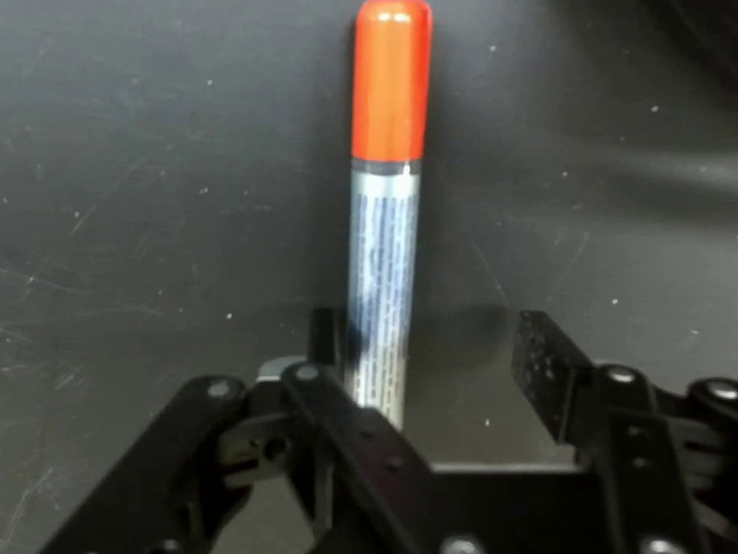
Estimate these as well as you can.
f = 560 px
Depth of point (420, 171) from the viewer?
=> 0.159 m
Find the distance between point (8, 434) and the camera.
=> 0.184 m
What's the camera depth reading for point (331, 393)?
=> 0.115 m
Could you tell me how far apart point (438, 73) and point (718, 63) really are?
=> 0.072 m
